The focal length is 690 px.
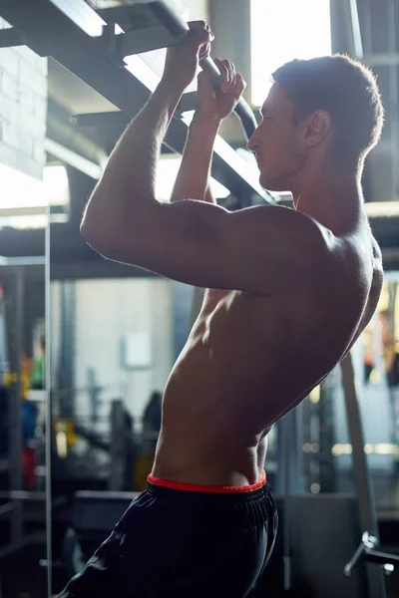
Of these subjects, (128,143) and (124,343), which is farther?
(124,343)

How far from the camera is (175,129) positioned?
5.54 feet

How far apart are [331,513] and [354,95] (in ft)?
8.69

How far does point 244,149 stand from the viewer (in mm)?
2357

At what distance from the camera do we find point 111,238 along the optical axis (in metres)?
1.02

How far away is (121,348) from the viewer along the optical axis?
6.84 meters

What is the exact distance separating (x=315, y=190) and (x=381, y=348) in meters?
4.57

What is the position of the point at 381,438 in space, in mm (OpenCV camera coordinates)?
(1632, 1247, 6211)

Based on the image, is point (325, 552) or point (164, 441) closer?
point (164, 441)

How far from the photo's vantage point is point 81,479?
240 inches

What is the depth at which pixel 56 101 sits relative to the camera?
8.80ft

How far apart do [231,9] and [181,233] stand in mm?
1861

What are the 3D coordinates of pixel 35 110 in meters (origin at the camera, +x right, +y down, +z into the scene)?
(-0.61, -0.70, 2.57)

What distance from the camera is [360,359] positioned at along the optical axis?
5676mm

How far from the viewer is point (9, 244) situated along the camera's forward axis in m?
3.35

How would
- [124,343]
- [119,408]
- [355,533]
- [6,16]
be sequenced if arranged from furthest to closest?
[124,343] → [119,408] → [355,533] → [6,16]

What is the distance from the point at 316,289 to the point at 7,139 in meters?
1.57

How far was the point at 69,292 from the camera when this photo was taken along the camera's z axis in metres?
6.99

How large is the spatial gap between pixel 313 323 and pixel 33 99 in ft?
5.96

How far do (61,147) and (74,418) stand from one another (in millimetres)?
3808

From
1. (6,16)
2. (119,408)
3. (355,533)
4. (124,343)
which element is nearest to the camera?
(6,16)

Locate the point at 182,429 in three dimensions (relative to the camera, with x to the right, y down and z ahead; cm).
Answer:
(-3, 22, 120)

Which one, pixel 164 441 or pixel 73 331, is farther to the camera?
pixel 73 331
